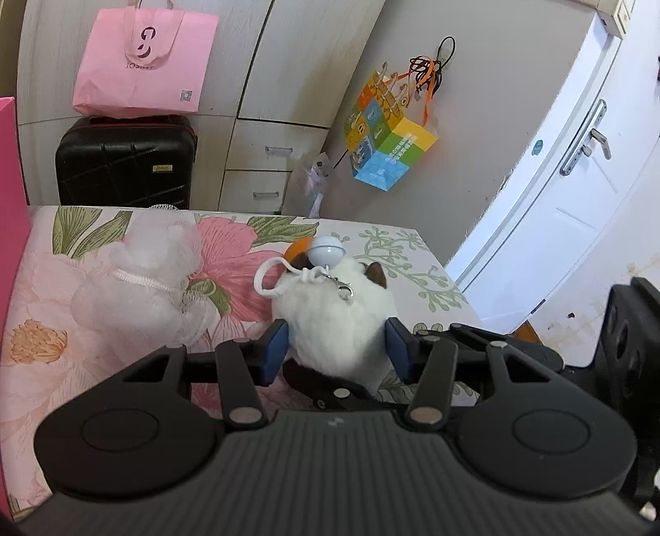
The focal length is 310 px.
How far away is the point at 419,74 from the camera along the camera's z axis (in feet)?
2.04

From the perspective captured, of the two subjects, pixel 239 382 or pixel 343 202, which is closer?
pixel 239 382

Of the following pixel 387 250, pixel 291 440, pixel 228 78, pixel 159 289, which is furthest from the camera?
pixel 228 78

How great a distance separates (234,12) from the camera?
1.915ft

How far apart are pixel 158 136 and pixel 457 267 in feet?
2.45

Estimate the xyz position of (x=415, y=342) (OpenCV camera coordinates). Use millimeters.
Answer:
(32, 34, 114)

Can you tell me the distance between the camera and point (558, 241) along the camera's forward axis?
79.3 centimetres

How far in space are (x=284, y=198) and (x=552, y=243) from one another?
0.97 metres

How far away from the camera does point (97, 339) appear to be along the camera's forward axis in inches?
5.40

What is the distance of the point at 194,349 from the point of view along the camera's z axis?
0.537 ft

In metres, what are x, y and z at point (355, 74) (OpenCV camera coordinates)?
(0.074, -0.604, 0.905)

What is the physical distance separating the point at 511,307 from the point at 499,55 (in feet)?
2.97

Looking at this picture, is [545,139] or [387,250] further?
[545,139]

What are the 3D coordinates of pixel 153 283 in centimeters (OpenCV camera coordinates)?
(-9.3, 1.5, 13.9)

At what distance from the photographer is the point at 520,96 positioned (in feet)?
1.52

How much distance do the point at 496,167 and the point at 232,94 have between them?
0.72 metres

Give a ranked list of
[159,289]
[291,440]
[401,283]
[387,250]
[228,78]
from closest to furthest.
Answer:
[291,440] < [159,289] < [401,283] < [387,250] < [228,78]

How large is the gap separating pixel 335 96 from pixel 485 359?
101.7 centimetres

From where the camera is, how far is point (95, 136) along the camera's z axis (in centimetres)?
48.8

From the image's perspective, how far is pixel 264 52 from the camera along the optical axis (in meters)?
0.71

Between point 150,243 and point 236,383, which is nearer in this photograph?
point 236,383

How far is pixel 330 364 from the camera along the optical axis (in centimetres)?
13.9

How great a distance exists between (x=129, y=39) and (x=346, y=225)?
65.6cm
